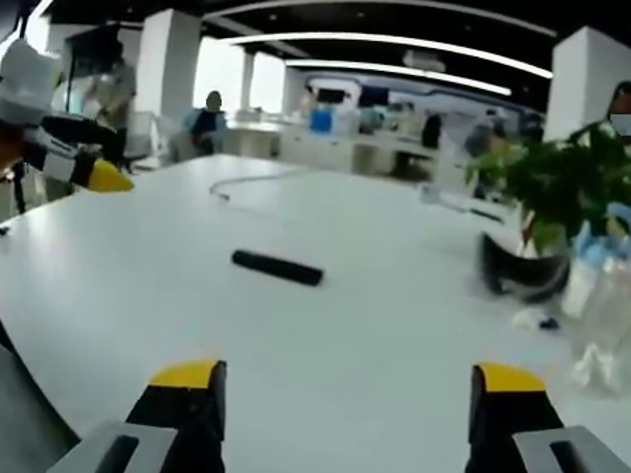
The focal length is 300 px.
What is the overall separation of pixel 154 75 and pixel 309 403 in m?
4.590

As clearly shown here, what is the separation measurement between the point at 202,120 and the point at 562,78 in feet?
12.908

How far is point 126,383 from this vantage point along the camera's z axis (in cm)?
22.5

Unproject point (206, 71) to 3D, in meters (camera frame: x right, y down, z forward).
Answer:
(-2.000, -2.872, 4.469)

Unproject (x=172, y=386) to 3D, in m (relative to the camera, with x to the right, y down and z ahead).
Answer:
(-0.050, 0.051, 0.085)

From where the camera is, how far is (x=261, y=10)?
11.585 ft

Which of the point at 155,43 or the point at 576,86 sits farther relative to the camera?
the point at 155,43

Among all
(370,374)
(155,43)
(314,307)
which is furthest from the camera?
(155,43)

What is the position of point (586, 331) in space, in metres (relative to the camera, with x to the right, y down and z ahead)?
(0.357, 0.136, 0.262)

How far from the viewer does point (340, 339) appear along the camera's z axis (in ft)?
1.076

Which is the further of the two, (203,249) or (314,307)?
(203,249)

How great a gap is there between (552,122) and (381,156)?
8.775 feet

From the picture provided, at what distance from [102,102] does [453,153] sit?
3.583 metres

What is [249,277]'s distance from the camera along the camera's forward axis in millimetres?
433

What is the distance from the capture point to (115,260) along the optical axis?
42.2 centimetres

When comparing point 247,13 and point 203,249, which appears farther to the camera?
point 247,13

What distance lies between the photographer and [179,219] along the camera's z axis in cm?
60.9

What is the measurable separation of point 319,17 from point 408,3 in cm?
164.4

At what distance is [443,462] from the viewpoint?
179 millimetres

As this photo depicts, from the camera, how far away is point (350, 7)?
3205mm

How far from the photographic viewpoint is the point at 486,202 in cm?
98.3

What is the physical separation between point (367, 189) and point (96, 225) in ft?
2.632

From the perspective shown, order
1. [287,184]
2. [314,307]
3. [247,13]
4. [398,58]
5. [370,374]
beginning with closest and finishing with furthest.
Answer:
[370,374] < [314,307] < [287,184] < [247,13] < [398,58]
